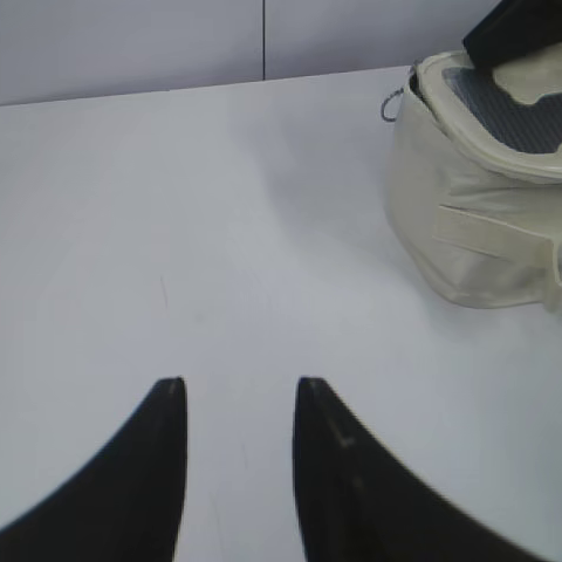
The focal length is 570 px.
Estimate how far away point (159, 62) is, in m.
0.72
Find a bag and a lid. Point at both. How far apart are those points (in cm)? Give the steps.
Bag: at (495, 176), depth ≈ 36.5 cm
Lid: at (523, 117), depth ≈ 39.0 cm
Offset across the image ≈ 5.3 cm
Depth offset = 39.0 − 36.5 = 2.5 cm
Straight-line distance = √(offset across the image² + depth offset²) = √(5.3² + 2.5²) = 5.9 cm
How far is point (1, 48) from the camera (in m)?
0.68
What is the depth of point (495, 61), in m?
0.42
